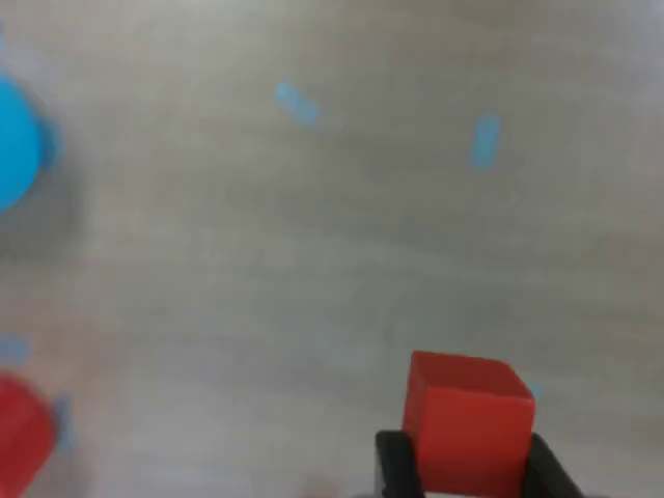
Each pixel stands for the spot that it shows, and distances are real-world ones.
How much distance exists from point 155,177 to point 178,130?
0.028 m

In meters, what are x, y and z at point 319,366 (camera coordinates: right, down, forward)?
(-0.007, 0.065, 0.357)

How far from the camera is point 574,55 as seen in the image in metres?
0.291

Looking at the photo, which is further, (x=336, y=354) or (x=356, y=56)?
(x=336, y=354)

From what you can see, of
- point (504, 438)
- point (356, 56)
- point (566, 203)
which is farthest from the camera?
point (566, 203)

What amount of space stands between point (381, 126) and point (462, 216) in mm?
62

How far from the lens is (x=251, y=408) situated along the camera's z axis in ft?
1.211

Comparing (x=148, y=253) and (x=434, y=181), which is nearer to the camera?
(x=434, y=181)

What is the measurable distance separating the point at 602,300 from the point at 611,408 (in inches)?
2.66

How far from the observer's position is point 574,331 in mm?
341

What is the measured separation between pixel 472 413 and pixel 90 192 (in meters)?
0.249

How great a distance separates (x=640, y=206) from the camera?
31.4 centimetres

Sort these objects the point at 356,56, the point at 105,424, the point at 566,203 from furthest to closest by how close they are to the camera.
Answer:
the point at 105,424 → the point at 566,203 → the point at 356,56

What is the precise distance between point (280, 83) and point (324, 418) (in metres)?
0.190

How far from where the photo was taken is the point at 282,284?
1.113 ft

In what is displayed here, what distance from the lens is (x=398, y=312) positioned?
13.46 inches

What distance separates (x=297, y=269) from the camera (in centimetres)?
33.6

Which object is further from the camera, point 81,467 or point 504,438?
point 81,467

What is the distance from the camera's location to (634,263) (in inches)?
12.80

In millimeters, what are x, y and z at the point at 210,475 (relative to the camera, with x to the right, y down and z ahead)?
(-74, 137, 389)

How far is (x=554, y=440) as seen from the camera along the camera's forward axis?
366 mm

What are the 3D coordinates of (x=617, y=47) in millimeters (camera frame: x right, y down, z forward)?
(129, -92, 288)

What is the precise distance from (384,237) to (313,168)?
0.051 m
